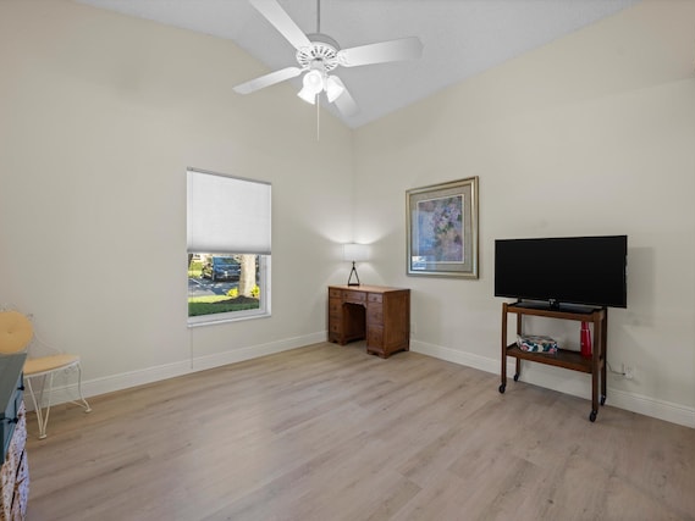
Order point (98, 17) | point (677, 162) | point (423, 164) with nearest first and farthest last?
point (677, 162), point (98, 17), point (423, 164)

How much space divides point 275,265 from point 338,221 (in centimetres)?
122

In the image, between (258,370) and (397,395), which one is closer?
(397,395)

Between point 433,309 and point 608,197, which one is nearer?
point 608,197

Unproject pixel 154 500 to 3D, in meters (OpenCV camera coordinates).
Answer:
(-0.98, 1.22, 1.66)

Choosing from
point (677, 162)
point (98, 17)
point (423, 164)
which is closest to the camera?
point (677, 162)

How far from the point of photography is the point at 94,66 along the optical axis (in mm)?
2850

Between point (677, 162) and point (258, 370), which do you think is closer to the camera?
point (677, 162)

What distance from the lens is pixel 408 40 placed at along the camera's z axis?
1.93m

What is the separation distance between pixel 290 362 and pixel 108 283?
77.0 inches

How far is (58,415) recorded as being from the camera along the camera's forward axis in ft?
8.37

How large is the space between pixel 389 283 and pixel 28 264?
3665mm

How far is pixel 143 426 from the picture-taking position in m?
2.37

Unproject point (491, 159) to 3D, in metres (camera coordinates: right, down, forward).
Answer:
(1.51, -1.06, 3.39)

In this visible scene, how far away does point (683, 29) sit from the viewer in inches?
91.2

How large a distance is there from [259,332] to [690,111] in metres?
4.37

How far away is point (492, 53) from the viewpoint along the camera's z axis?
316 cm

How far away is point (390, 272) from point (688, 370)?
291cm

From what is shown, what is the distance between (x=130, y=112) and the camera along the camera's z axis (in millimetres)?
3036

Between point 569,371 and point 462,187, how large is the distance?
81.6 inches

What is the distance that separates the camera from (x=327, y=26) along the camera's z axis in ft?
10.6

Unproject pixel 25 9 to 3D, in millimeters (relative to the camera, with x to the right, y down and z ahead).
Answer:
(-2526, -1973, 2561)

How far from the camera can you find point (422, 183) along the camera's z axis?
159 inches
